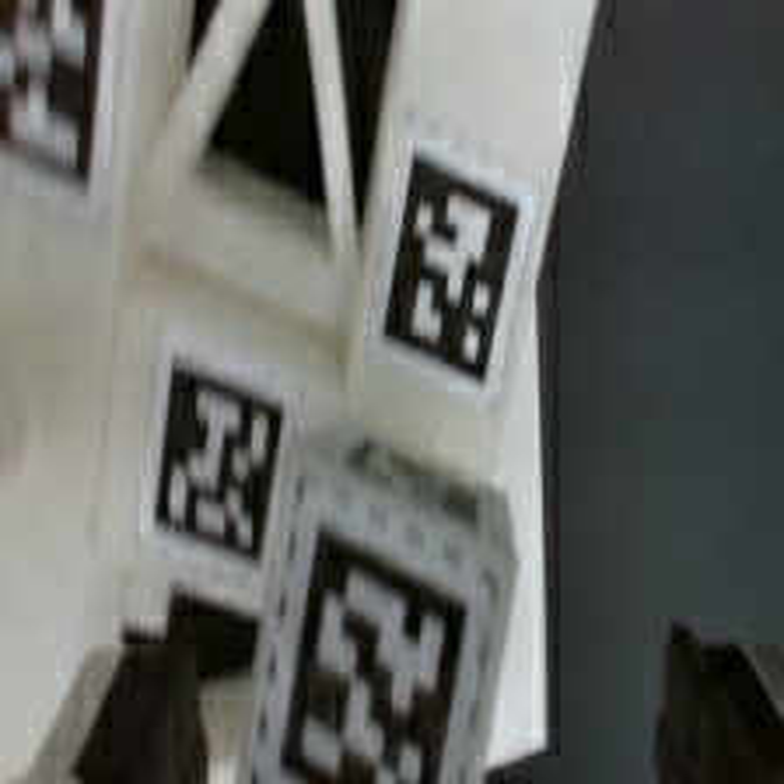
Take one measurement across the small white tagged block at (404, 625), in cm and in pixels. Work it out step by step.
Actual span ≈ 3.3 cm
Edge pixels: (268, 603), (503, 642)
Span in pixels = √((503 − 268)² + (642 − 603)²) = 238 px
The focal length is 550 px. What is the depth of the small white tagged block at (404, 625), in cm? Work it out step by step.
Distance = focal length × actual span ÷ span in pixels = 550 × 3.3 ÷ 238 = 7.6 cm
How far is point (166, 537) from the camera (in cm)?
10.9
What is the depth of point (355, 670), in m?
0.078
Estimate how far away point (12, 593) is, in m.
0.108
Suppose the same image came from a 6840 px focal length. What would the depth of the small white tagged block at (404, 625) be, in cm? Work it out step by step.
Distance = focal length × actual span ÷ span in pixels = 6840 × 3.3 ÷ 238 = 94.8 cm
